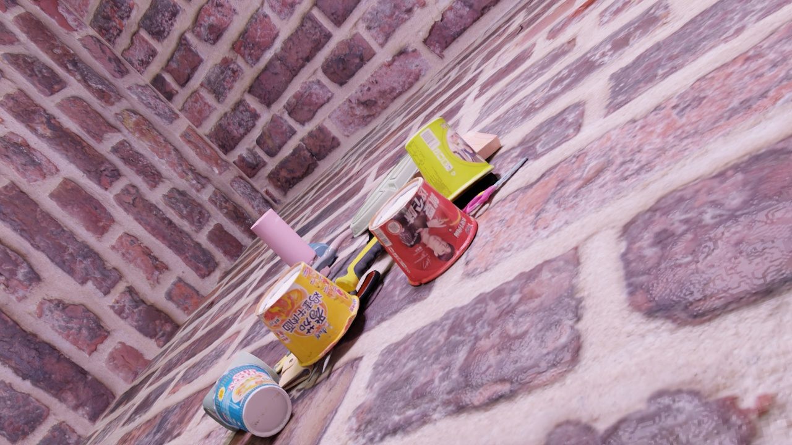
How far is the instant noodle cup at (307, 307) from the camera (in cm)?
88.5
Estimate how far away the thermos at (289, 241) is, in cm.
127.7
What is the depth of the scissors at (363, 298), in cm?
92.3
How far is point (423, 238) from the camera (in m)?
0.783
